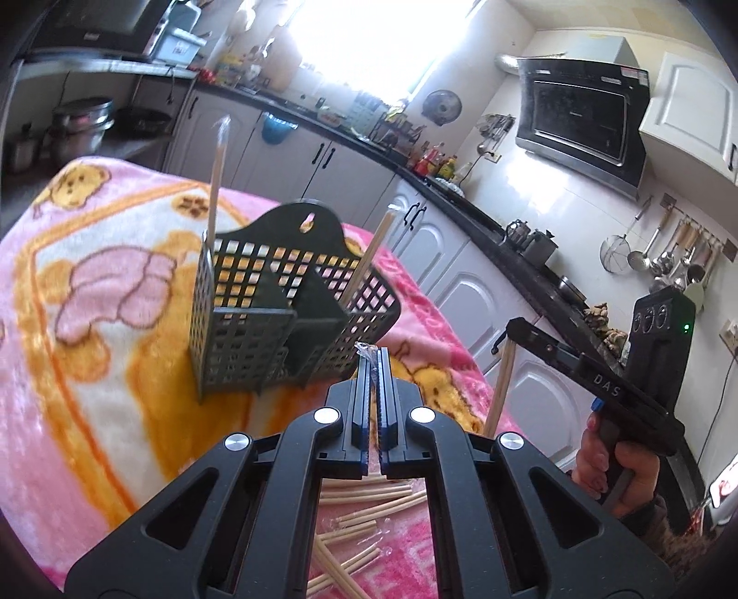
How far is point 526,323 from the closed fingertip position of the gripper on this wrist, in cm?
13.7

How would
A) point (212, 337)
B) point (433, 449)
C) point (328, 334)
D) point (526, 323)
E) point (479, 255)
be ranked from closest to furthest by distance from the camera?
point (433, 449)
point (212, 337)
point (526, 323)
point (328, 334)
point (479, 255)

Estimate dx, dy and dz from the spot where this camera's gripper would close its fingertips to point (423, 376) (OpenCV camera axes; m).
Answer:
(0.080, 0.084, 0.264)

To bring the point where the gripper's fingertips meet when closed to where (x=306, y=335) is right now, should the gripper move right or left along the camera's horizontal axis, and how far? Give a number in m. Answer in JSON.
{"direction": "left", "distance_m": 0.051}

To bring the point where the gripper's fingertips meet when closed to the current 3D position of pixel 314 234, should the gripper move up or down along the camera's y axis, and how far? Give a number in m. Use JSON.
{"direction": "up", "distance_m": 0.087}

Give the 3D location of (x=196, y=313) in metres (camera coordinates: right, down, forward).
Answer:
(-0.138, 0.016, 0.198)

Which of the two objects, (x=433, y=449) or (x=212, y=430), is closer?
(x=433, y=449)

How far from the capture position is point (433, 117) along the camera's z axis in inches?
70.65

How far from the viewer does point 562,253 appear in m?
1.087

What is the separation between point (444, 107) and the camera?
1745 millimetres

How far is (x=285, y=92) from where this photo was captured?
5.018 ft

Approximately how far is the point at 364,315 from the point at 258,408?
0.129 m

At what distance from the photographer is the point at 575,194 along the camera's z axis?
105.9 cm

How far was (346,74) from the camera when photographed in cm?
156.5

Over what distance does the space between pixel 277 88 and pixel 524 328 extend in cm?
202.9

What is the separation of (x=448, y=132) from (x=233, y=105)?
60.83 inches

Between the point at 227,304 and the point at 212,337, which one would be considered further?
the point at 227,304

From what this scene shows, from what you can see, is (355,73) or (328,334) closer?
(328,334)

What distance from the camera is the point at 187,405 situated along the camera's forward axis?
18.9cm

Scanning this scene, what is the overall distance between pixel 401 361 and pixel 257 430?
23.7cm

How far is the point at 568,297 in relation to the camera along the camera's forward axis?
855mm

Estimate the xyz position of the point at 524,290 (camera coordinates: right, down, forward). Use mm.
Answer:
(398, -10, 651)

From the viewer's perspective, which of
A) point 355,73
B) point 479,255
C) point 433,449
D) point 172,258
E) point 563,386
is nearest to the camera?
point 433,449

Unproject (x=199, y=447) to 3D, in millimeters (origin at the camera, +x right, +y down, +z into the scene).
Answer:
(-131, 119, 168)

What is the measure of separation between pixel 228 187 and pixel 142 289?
135.8 cm

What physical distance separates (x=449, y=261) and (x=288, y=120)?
1.053m

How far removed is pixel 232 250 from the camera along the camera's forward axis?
213 millimetres
